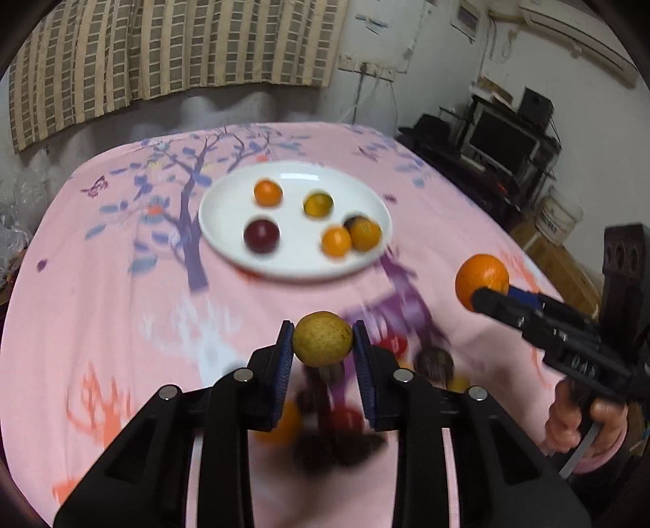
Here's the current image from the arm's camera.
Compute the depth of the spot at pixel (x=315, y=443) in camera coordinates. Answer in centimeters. Depth: 16.2 cm.
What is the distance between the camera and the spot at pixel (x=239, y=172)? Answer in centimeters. 35.9 cm or so.
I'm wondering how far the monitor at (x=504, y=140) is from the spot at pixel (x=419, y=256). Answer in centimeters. It comes to 133.6 cm.
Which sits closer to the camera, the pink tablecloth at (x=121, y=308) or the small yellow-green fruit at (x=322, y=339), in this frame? The small yellow-green fruit, I think.
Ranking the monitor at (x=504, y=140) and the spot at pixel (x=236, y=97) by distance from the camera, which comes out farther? The monitor at (x=504, y=140) lies farther out.
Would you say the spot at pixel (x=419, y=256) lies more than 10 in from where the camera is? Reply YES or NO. YES
